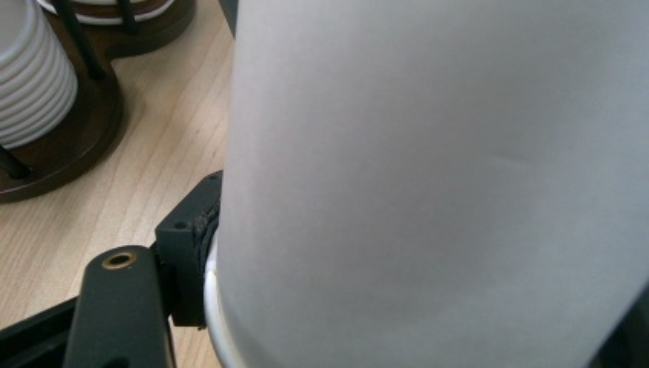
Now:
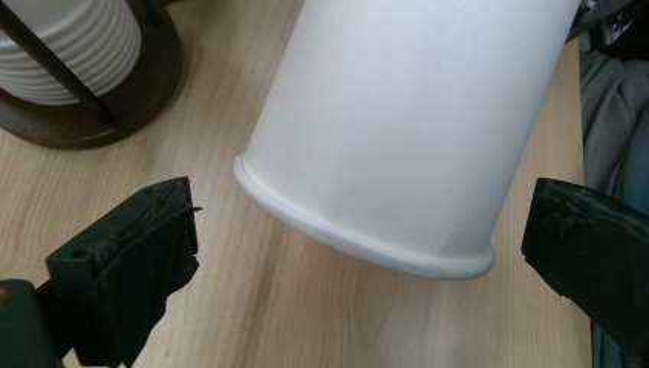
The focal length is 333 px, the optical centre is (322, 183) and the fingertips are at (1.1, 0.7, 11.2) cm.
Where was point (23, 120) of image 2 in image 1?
out of view
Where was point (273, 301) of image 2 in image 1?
out of view
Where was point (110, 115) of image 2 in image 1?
[24, 170]
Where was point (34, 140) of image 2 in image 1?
out of view
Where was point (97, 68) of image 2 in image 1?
[13, 118]
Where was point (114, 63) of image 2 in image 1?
[37, 114]
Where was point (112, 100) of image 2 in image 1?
[29, 153]
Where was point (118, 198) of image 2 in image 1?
[17, 264]
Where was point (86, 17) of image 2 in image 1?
[10, 63]
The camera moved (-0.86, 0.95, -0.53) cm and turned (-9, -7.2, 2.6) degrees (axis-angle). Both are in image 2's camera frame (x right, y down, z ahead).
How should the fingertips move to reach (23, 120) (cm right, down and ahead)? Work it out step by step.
In image 1: out of view, so can't triangulate
Estimated depth ≈ 16.6 cm
Right of the camera ≈ -15.1 cm
Down from the camera ≈ -3.2 cm
From the fingertips = (right, down, depth) - fingertips = (-15.1, -3.2, 16.6) - (1.1, 0.7, 11.2) = (-16.2, -3.9, 5.4) cm
Between the fingers? no
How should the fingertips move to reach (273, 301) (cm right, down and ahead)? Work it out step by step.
In image 1: out of view, so can't triangulate
Estimated depth ≈ 16.7 cm
Right of the camera = (x - centre x) * depth / focal length = (273 - 322) * 16.7 / 333 = -2.5 cm
Down from the camera = (y - centre y) * depth / focal length = (301 - 183) * 16.7 / 333 = 5.9 cm
From the fingertips = (right, down, depth) - fingertips = (-2.5, 5.9, 16.7) - (1.1, 0.7, 11.2) = (-3.6, 5.2, 5.5) cm
Between the fingers? no
